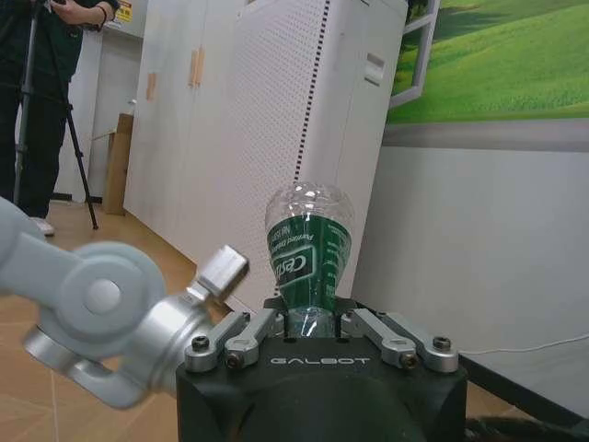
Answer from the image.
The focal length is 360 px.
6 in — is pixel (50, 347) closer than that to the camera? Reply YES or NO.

NO.

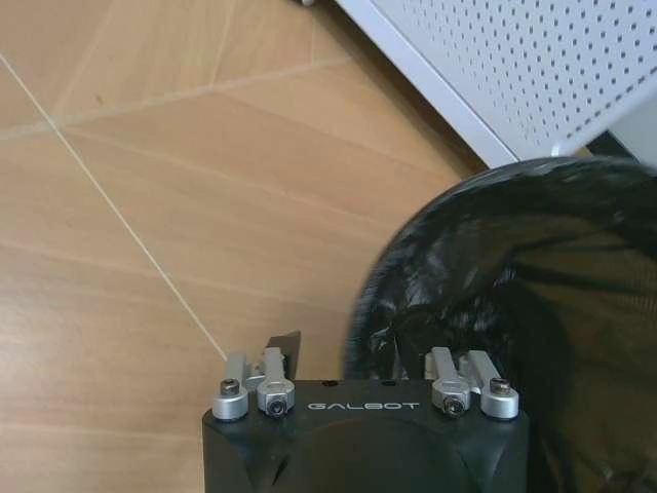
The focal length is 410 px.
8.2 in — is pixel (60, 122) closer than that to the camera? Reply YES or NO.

NO.

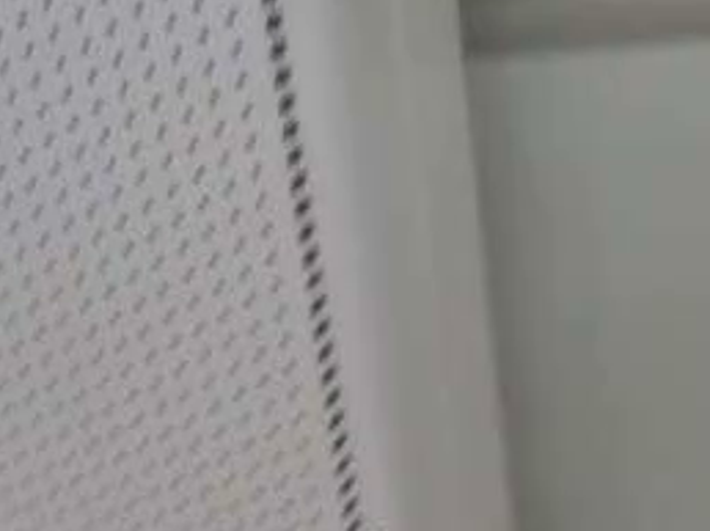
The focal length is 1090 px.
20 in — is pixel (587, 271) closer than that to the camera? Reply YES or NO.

NO.

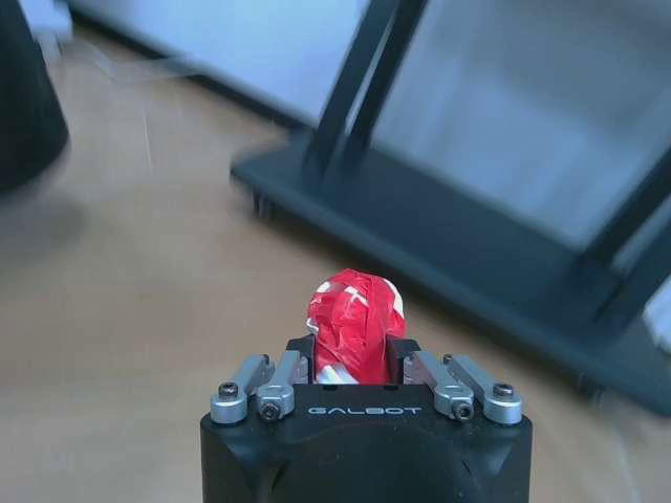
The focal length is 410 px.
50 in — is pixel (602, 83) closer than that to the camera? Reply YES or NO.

YES.

